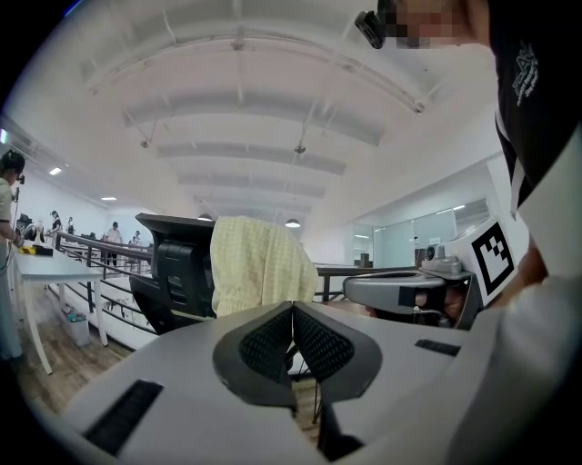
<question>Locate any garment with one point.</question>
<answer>(259, 266)</answer>
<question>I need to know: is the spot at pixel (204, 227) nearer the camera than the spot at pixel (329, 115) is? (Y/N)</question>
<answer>Y</answer>
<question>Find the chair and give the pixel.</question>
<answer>(177, 264)</answer>
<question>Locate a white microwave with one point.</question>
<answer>This photo doesn't show any white microwave.</answer>
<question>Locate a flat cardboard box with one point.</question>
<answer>I can't answer that: there isn't a flat cardboard box in the photo.</answer>
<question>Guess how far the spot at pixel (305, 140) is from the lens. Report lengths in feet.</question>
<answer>around 9 feet</answer>
